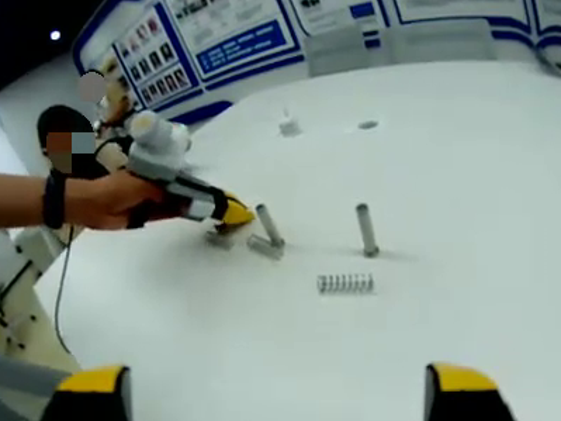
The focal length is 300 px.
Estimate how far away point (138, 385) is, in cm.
25.5
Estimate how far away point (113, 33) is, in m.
2.636
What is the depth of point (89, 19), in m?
2.594
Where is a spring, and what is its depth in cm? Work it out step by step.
Pixel: (356, 283)
Edges: (318, 283), (373, 283)
Size in pixels = 373 − 318 = 55 px
True size ≈ 5.2 cm
Depth = focal length × true size / size in pixels = 300 × 5.2 / 55 = 28.4 cm
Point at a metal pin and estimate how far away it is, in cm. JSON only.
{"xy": [363, 211], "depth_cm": 25.4}
